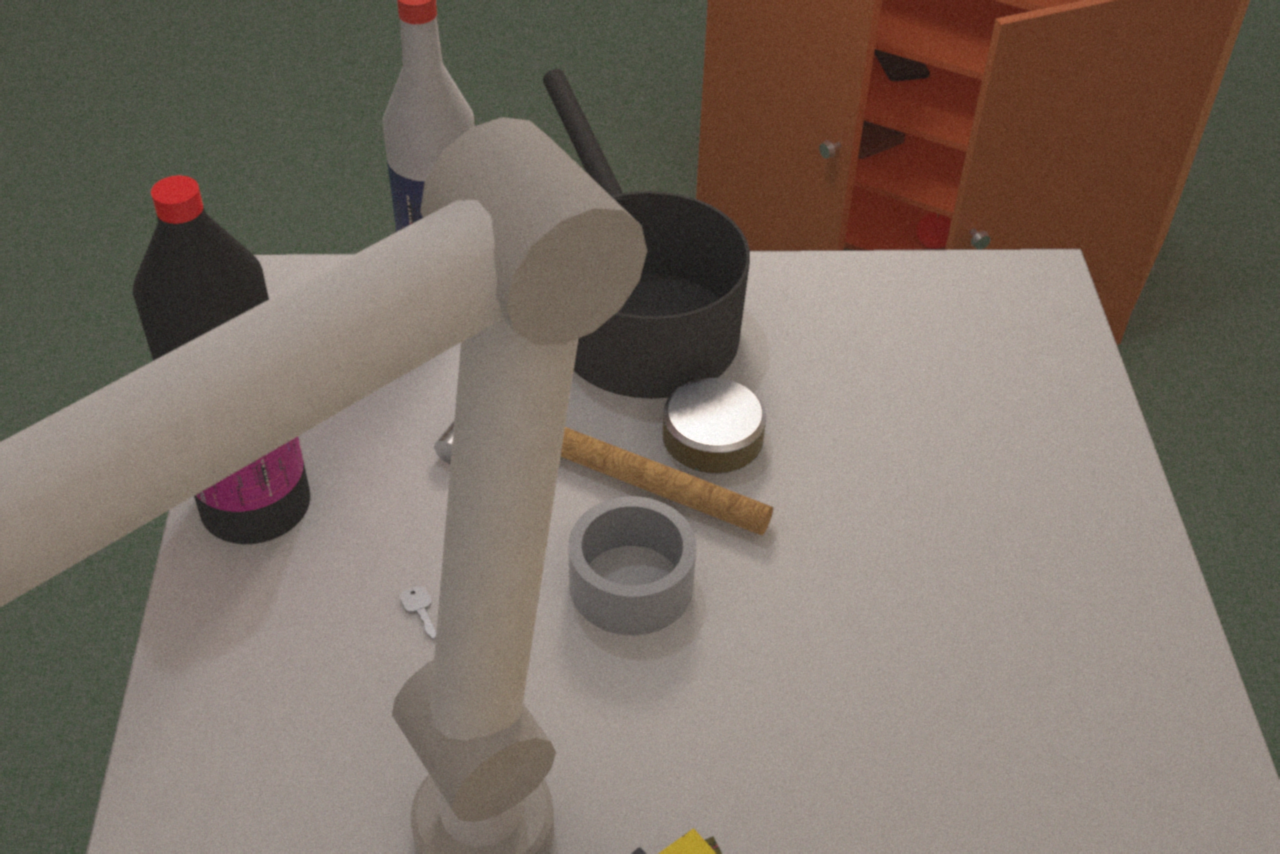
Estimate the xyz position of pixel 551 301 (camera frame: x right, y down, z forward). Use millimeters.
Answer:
(-38, -54, 634)

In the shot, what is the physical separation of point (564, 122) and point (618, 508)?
427 mm

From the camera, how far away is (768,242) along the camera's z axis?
2494mm

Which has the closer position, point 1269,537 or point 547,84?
point 547,84

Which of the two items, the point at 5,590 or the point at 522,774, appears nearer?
the point at 5,590

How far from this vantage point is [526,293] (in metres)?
0.622

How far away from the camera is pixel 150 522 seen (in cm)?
211.4

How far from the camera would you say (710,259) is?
134.5 centimetres

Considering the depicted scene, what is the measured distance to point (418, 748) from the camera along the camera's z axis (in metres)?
0.884

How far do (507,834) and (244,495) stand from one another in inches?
13.49

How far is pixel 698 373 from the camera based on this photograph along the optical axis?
1.270 metres

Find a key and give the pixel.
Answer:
[419, 606]

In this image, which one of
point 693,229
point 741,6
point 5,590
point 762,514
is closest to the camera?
point 5,590

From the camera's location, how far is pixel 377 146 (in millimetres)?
2747

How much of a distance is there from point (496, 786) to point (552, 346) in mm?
326

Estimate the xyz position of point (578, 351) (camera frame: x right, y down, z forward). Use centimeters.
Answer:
(-5.3, -6.5, 127.1)

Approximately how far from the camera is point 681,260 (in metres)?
1.367

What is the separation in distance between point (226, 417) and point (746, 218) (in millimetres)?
2013
